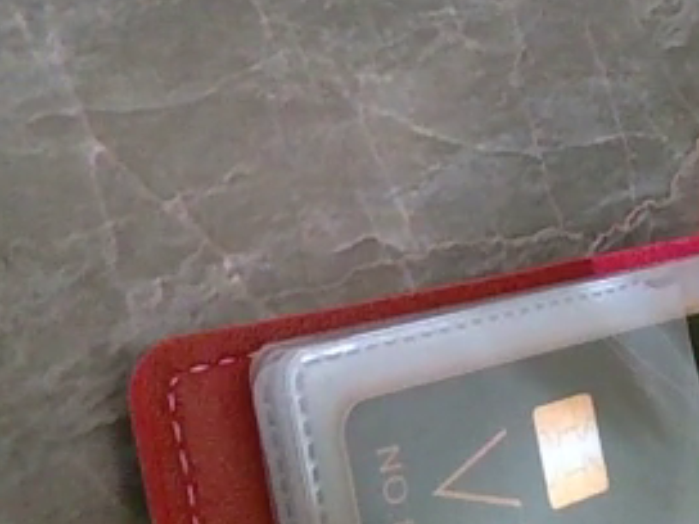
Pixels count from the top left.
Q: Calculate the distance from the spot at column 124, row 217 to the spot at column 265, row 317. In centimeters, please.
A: 1.7 centimeters
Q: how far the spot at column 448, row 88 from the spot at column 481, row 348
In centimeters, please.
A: 3.4 centimeters
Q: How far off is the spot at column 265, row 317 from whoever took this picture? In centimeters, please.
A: 10.5 centimeters
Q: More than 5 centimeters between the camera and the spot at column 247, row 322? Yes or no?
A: Yes
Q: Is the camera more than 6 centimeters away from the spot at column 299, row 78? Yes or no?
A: Yes
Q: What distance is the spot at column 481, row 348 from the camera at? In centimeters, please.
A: 10.3 centimeters
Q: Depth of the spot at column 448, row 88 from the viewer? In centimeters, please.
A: 11.9 centimeters
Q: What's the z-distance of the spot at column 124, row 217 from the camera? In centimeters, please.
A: 10.0 centimeters
